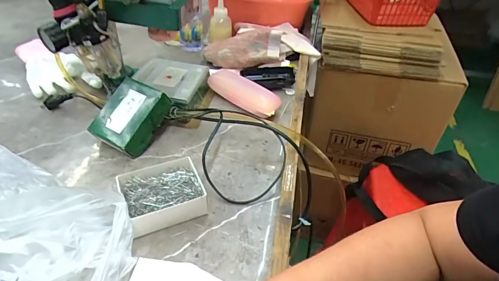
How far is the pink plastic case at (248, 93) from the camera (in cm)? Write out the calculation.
Opposite edges: (210, 74), (274, 113)
Real size ≈ 14.2 cm
Apparent size = √((274 - 210)² + (113 - 74)²) = 75 px
Focal length ≈ 340 px
Distance = focal length · real size / apparent size = 340 · 14.2 / 75 = 64.4 cm
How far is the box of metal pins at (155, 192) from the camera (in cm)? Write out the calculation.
Opposite edges: (128, 211), (203, 185)
Real size ≈ 10.4 cm
Apparent size = √((203 - 128)² + (211 - 185)²) = 79 px
Distance = focal length · real size / apparent size = 340 · 10.4 / 79 = 44.8 cm
